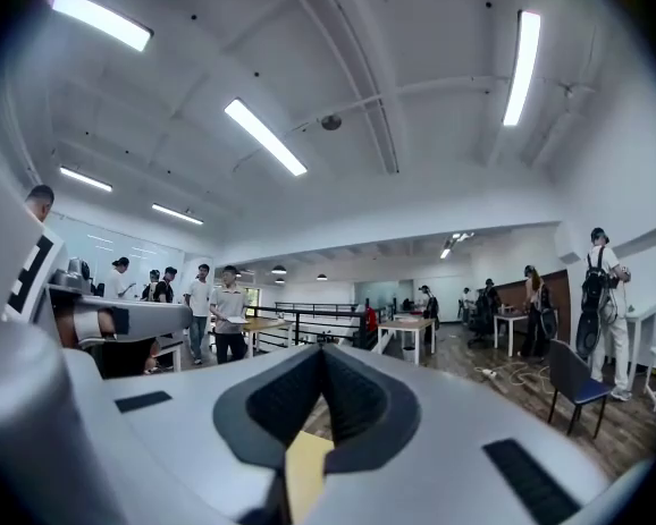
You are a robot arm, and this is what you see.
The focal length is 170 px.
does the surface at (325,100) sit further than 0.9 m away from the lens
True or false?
true
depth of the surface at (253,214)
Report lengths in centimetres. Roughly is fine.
Approximately 463 cm.
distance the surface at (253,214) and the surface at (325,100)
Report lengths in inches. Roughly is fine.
Somewhere around 143 in.
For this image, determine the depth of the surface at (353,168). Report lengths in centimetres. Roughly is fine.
313 cm from the camera.
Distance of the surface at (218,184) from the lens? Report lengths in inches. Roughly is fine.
Around 139 in.
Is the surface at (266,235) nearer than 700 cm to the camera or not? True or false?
true
